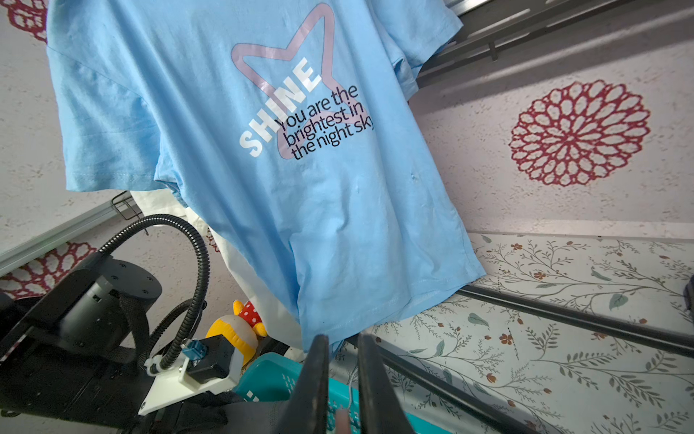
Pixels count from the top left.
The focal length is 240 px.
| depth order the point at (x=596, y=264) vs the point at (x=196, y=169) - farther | point at (x=596, y=264) |
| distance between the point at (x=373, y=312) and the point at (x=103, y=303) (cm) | 35 |
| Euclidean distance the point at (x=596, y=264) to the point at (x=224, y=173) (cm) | 58 |
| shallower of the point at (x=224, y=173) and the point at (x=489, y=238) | point at (x=224, y=173) |
